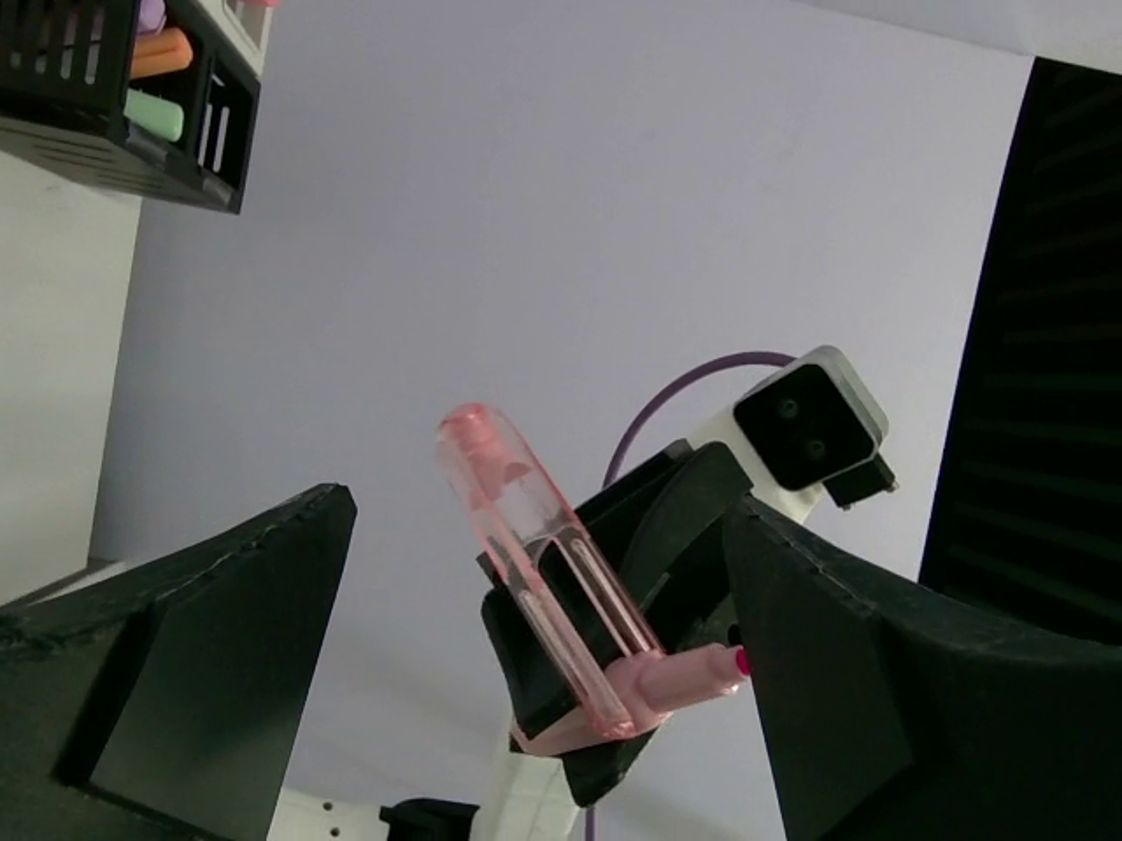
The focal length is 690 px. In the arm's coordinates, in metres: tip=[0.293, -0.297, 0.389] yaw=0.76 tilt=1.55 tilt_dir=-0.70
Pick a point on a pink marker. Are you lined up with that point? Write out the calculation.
Pink marker: at (519, 512)
Going straight down, the gripper lands at: (506, 500)
Offset right in the picture ~ -0.005 m
Offset up in the picture ~ -0.001 m
Picture right, in the arm's axes = (cos(yaw), sin(yaw)) = (cos(0.76), sin(0.76)) = (0.725, 0.689)
Picture up, in the arm's axes = (-sin(yaw), cos(yaw)) = (-0.689, 0.725)
Move = offset right * picture right + offset up * picture up = -0.005 * (0.725, 0.689) + (-0.001) * (-0.689, 0.725) = (-0.003, -0.004) m
Goal = tip + move = (0.293, -0.297) + (-0.003, -0.004) = (0.290, -0.301) m
Distance to move = sqrt((-0.003)**2 + (-0.004)**2) = 0.005 m
Lined up (within 0.02 m)? 0.005 < 0.02, so yes
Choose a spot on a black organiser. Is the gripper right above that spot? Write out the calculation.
Black organiser: at (63, 79)
Going straight down, the gripper lands at: (506, 500)
Offset right in the picture ~ -0.060 m
Offset up in the picture ~ -0.299 m, after correcting for the viewing angle (in raw pixels, the point is above the landing spot)
Picture right, in the arm's axes = (cos(yaw), sin(yaw)) = (cos(0.76), sin(0.76)) = (0.725, 0.689)
Picture up, in the arm's axes = (-sin(yaw), cos(yaw)) = (-0.689, 0.725)
Move = offset right * picture right + offset up * picture up = -0.060 * (0.725, 0.689) + (-0.299) * (-0.689, 0.725) = (0.163, -0.258) m
Goal = tip + move = (0.293, -0.297) + (0.163, -0.258) = (0.456, -0.555) m
Distance to move = sqrt(0.163**2 + (-0.258)**2) = 0.305 m
Lined up (within 0.02 m)? 0.305 >= 0.02, so no
